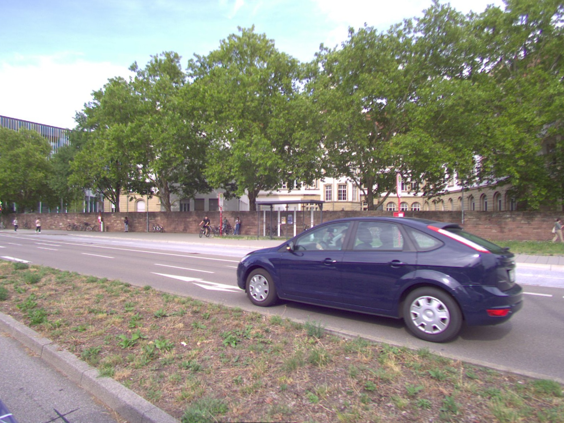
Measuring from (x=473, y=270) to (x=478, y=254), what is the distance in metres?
0.19

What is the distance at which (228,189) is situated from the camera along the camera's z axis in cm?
4165

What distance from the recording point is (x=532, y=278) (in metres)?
3.77

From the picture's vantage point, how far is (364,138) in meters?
25.3

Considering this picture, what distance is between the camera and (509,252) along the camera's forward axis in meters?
3.87

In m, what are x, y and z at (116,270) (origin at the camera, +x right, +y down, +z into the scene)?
(-4.89, 1.71, 10.03)

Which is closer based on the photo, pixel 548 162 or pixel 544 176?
pixel 544 176

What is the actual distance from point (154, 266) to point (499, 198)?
45.4 meters

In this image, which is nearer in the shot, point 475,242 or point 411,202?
point 475,242

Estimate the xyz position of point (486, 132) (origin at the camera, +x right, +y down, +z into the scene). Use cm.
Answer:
(1350, -509, 2446)

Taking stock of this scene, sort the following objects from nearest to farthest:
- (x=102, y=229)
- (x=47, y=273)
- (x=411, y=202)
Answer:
(x=47, y=273) < (x=102, y=229) < (x=411, y=202)

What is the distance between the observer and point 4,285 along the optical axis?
688 cm

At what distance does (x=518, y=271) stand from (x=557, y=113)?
954 inches

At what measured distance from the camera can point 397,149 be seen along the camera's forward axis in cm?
2336

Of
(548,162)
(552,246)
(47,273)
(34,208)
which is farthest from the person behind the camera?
(34,208)

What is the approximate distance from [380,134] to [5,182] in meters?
49.9

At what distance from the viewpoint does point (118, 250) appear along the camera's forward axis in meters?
19.5

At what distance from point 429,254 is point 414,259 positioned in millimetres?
187

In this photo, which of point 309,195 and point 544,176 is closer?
point 544,176

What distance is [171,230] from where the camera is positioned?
35803 mm

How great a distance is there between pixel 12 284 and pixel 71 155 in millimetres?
35067

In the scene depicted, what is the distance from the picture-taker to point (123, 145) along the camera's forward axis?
93.3 ft

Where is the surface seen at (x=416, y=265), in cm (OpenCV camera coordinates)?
(159, 62, 432)
